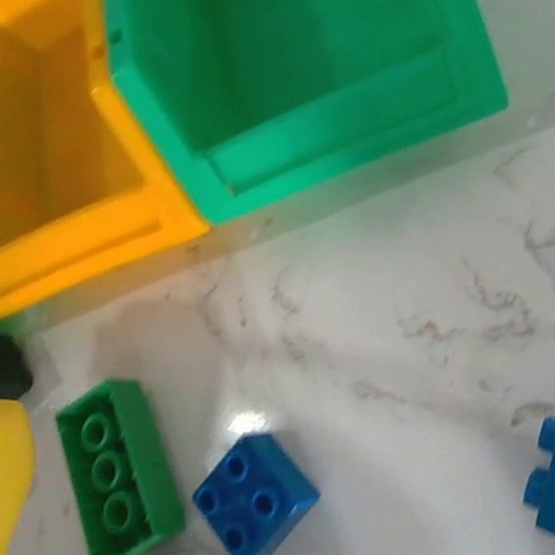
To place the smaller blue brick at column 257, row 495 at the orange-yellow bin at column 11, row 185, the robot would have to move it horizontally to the left in the image.
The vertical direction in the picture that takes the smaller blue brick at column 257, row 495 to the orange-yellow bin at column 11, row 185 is up.
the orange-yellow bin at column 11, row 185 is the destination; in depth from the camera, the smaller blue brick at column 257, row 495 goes farther
